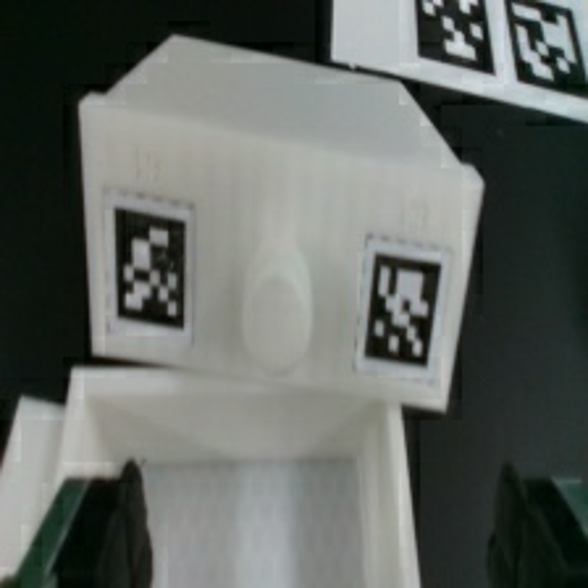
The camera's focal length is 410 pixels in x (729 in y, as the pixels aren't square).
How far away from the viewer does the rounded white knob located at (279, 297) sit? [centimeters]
approx. 10.3 cm
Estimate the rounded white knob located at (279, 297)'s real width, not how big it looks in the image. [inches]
approx. 0.7 in
